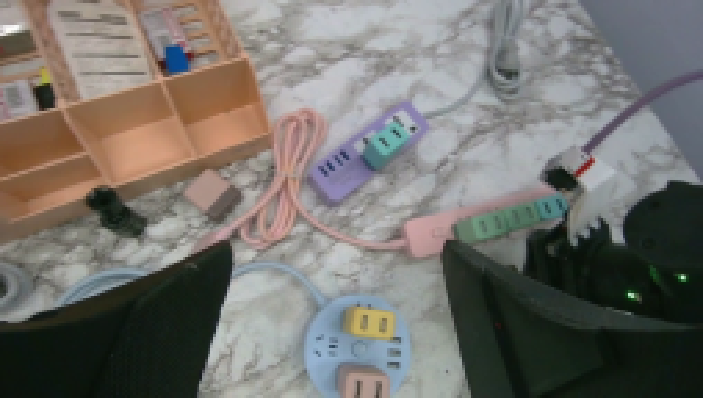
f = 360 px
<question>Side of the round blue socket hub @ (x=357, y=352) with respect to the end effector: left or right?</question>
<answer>right</answer>
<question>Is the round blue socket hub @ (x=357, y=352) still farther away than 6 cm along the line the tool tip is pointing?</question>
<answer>No.</answer>
